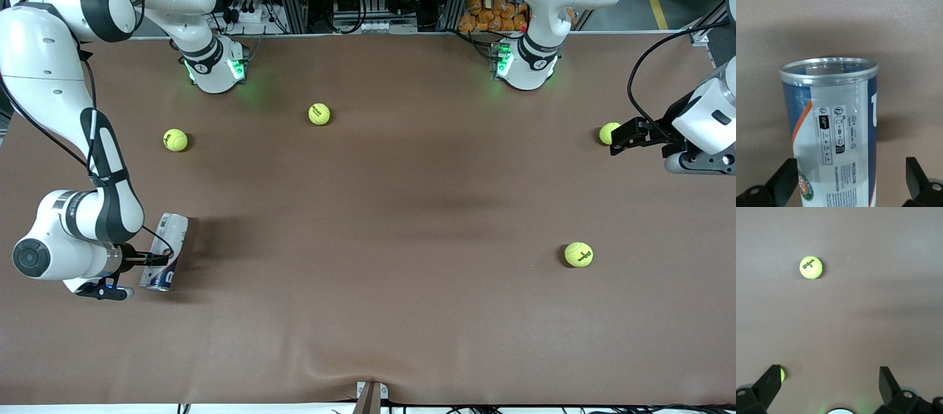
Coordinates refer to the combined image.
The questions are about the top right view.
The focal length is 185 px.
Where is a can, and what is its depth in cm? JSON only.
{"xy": [831, 136], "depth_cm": 12.6}
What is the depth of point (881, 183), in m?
0.231
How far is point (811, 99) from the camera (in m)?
0.118
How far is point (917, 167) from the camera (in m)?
0.130
